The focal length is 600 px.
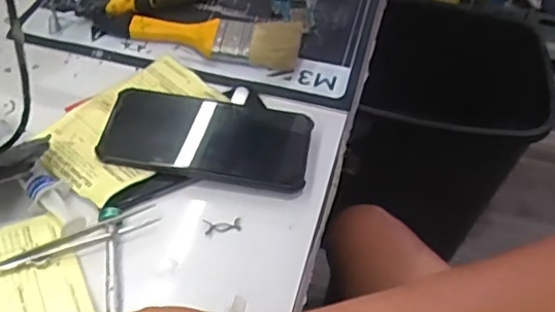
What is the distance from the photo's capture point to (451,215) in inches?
42.21

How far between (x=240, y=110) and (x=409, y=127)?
0.488 m

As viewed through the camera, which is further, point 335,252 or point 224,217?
point 335,252

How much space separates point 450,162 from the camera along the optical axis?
979 millimetres

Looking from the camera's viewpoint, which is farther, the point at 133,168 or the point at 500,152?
the point at 500,152

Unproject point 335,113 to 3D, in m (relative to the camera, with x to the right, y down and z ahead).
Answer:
(0.051, -0.037, 0.530)

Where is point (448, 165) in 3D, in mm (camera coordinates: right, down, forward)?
(279, 15, 986)

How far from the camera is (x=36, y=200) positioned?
44.0 cm

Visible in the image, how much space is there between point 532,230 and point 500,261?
3.814ft

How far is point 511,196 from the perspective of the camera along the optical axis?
1.441 m

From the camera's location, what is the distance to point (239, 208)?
45.3 cm

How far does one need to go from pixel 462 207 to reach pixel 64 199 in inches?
30.79

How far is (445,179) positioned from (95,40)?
649mm

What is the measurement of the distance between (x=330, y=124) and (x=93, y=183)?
0.670 ft

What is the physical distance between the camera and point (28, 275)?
15.85 inches

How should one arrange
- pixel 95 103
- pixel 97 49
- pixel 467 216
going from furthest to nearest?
1. pixel 467 216
2. pixel 97 49
3. pixel 95 103

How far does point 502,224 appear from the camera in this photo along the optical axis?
1.409m

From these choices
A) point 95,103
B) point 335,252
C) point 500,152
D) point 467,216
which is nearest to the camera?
point 95,103

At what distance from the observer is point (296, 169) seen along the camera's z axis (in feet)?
1.547

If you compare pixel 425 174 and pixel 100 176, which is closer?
pixel 100 176

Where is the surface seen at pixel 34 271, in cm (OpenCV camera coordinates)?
(-16.8, 8.0, 40.5)

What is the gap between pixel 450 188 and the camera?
1.027 meters

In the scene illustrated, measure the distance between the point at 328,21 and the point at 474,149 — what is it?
17.40 inches
